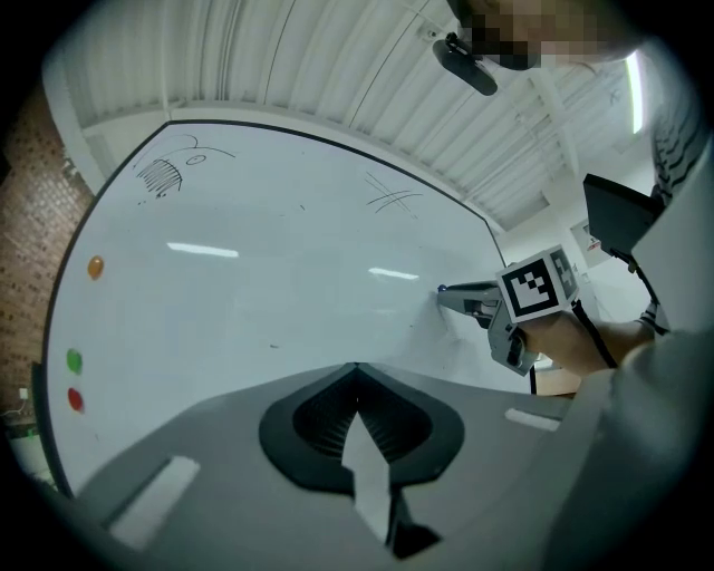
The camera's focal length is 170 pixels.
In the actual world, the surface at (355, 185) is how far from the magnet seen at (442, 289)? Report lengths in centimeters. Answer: About 27.2 cm apart.
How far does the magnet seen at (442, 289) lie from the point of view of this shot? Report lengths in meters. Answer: That's 0.292 m.
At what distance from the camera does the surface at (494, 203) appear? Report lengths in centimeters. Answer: I'd say 217.6 cm.
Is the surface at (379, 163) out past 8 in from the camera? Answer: Yes.
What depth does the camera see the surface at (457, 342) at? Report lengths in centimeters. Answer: The surface at (457, 342) sits about 28.5 cm away.
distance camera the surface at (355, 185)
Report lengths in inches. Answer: It's 12.8 in away.
